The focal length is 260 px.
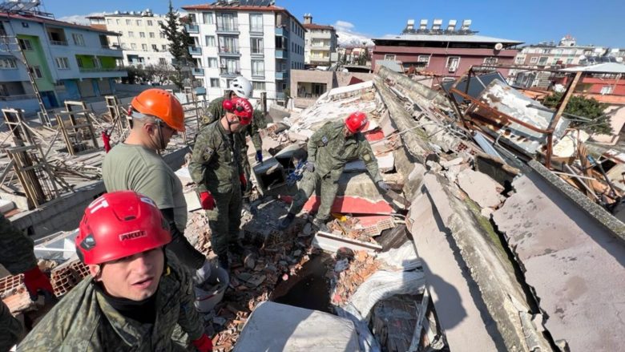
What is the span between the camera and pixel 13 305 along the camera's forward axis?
7.45ft

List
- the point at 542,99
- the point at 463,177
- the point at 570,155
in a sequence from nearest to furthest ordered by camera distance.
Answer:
the point at 463,177 → the point at 570,155 → the point at 542,99

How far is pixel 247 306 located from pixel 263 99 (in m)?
11.0

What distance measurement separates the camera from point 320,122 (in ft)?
26.6

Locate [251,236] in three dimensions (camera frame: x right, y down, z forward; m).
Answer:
(-0.98, 0.96, 4.09)

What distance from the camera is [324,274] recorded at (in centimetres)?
371

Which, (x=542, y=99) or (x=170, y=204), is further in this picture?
(x=542, y=99)

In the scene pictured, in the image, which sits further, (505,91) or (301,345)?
(505,91)

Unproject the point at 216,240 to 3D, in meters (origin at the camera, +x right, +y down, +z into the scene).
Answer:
(-1.27, 0.85, 3.39)

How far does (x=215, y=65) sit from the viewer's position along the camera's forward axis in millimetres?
27344

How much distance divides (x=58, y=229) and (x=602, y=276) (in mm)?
10459

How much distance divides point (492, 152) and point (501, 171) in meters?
0.73

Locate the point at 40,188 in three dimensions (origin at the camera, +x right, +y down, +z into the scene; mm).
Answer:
(-7237, 341, 6785)

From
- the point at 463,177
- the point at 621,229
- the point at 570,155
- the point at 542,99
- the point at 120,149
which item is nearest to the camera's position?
the point at 621,229

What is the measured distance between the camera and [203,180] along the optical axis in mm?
3010

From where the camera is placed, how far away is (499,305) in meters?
1.55

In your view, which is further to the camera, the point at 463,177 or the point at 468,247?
the point at 463,177

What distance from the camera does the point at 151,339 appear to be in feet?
4.82

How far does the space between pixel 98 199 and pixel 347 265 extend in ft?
10.4

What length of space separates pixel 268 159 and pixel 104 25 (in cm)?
5542

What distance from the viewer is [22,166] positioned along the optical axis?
20.7 feet

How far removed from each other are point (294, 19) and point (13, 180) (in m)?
27.6

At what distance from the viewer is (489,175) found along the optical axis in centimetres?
312
